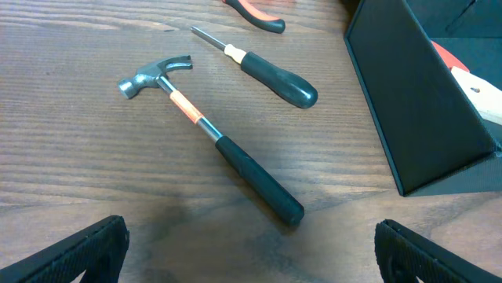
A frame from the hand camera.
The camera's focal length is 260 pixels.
Q1. The black-handled screwdriver located at (288, 85) moves left: farther from gripper?
1: No 2: Yes
A1. 1

Q2. Avoiding the black-handled screwdriver located at (288, 85): gripper up or down in frame?
1: down 2: up
A2. 1

Q3. Would the hammer located at (150, 78) need to move right or left in this photo to end up aligned with the gripper?
1: left 2: right
A3. 2

Q4. Given that the red-and-black handle located at (269, 23) won't move, must the hammer located at (150, 78) go left or right to reach it?
1: right 2: left
A4. 1

Q5. is the hammer located at (150, 78) down or up from the red-and-black handle located at (269, 23) in the photo? select one
1: up 2: down
A5. 2

